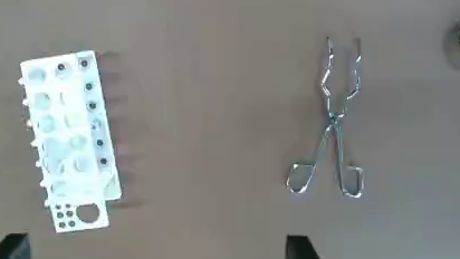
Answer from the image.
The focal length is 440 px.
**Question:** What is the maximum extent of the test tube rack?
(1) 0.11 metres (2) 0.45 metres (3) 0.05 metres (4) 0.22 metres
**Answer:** (4) 0.22 metres

